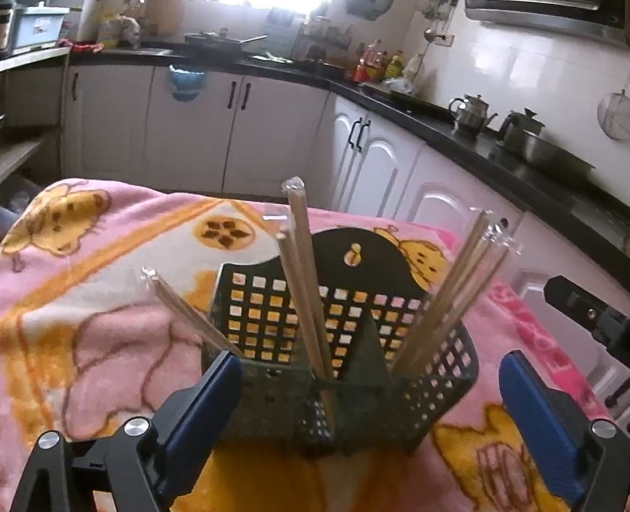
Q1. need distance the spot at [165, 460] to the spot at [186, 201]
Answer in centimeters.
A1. 52.6

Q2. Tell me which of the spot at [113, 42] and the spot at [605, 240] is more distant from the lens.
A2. spot at [113, 42]

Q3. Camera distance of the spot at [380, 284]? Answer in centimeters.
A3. 25.1

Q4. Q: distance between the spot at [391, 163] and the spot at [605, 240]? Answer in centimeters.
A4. 72.8

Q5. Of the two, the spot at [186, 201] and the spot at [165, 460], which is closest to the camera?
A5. spot at [165, 460]

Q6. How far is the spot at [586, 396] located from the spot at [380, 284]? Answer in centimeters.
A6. 37.2

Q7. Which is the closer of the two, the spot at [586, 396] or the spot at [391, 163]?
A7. spot at [586, 396]

